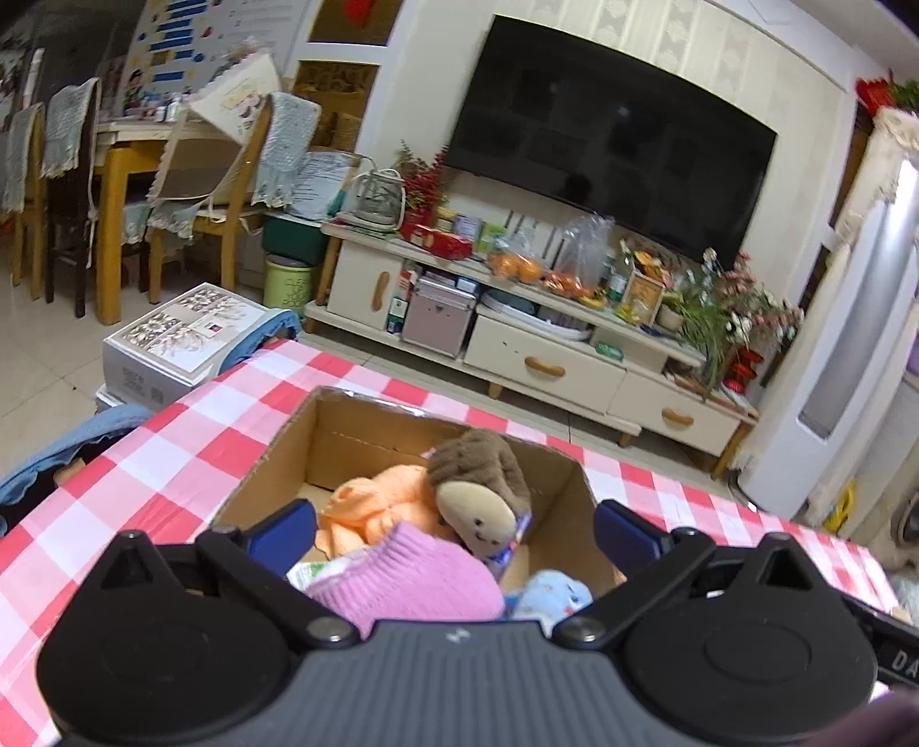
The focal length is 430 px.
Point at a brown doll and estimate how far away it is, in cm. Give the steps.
Pixel: (480, 489)
Edges: (455, 439), (508, 545)
Size in pixels = √((508 − 455)² + (545 − 439)²) = 119 px
Actual size ≈ 7.2 cm
Distance = focal length × actual size ÷ size in pixels = 430 × 7.2 ÷ 119 = 26.0 cm
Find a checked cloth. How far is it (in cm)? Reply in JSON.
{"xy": [173, 437], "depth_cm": 31.1}
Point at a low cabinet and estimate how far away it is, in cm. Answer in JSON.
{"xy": [546, 368], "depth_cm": 129.9}
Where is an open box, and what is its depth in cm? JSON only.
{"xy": [270, 460], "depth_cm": 21.7}
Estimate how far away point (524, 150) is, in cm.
124.5
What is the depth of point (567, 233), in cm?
127.4
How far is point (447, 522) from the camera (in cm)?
25.5
